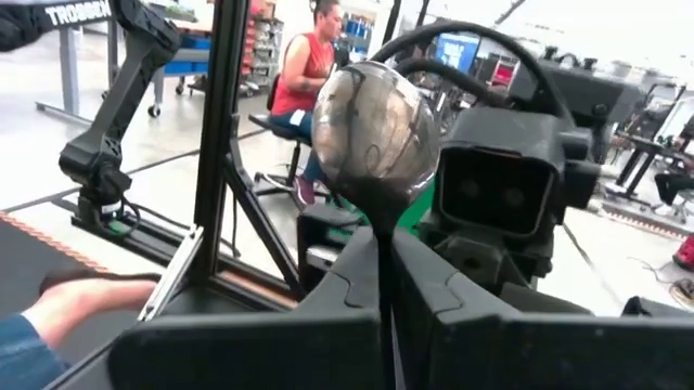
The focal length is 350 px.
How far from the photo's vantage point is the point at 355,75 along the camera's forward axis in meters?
0.09

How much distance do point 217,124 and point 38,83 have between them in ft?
14.73

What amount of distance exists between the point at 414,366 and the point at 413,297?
16 millimetres

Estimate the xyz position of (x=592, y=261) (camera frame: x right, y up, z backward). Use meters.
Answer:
(2.109, -0.563, -2.982)

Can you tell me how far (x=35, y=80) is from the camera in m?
3.68

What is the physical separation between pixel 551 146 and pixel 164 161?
10.346ft

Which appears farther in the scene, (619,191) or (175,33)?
(619,191)

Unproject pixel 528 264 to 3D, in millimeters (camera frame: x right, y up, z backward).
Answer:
(83, -31, -158)

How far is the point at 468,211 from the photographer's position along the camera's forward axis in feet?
0.54

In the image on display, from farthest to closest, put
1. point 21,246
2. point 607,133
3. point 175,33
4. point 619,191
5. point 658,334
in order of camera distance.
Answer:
point 619,191
point 21,246
point 175,33
point 607,133
point 658,334

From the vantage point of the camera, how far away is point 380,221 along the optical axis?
99 mm

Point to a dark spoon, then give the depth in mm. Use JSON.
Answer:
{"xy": [378, 119], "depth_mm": 91}

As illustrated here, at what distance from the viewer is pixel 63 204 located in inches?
75.11

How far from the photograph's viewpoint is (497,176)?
14.9cm

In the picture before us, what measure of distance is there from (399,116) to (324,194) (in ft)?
8.04

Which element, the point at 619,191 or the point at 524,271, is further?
the point at 619,191

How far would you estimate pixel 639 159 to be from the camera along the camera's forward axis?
14.117 ft

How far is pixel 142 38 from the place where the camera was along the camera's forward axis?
0.62m
